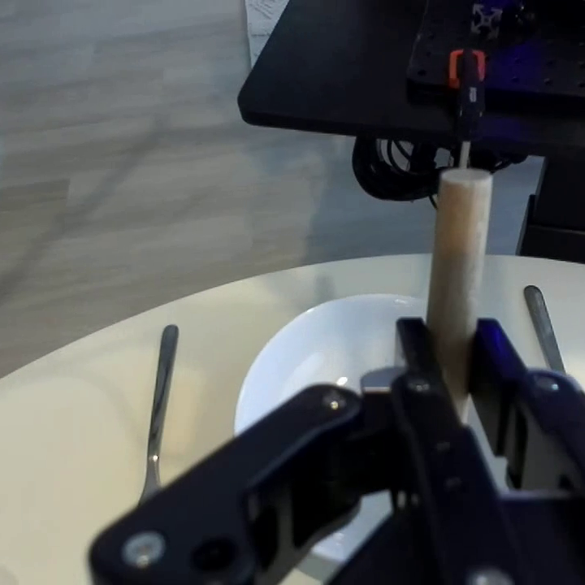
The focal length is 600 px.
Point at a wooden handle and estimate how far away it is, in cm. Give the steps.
Pixel: (465, 188)
Edges: (429, 288), (478, 293)
Span in pixels = √((478 − 429)² + (293 − 288)²) = 49 px
Physical span ≈ 1.3 cm
Depth = focal length × physical span / span in pixels = 600 × 1.3 / 49 = 15.9 cm
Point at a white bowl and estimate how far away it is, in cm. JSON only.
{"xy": [331, 346], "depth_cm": 42.2}
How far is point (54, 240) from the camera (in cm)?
156.2
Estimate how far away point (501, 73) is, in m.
0.487
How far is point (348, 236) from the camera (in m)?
1.500
